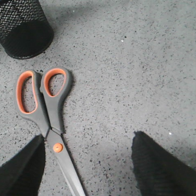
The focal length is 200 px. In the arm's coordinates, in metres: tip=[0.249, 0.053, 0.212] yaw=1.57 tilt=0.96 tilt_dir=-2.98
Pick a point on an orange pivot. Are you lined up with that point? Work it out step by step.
Orange pivot: pixel (56, 147)
Going straight down, the gripper lands at: (114, 179)
Error right in the picture ~ -0.058 m
Error up in the picture ~ 0.034 m
Picture right, in the arm's axes = (cos(yaw), sin(yaw)) = (cos(1.57), sin(1.57)) = (0.001, 1.000)
Picture up, in the arm's axes = (-sin(yaw), cos(yaw)) = (-1.000, 0.001)
Move = error right * picture right + error up * picture up = -0.058 * (0.001, 1.000) + 0.034 * (-1.000, 0.001) = (-0.034, -0.058) m
Goal = tip + move = (0.249, 0.053) + (-0.034, -0.058) = (0.215, -0.005) m
Distance to move = sqrt((-0.034)**2 + (-0.058)**2) = 0.067 m
Lined up (within 0.02 m)? 0.067 >= 0.02, so no
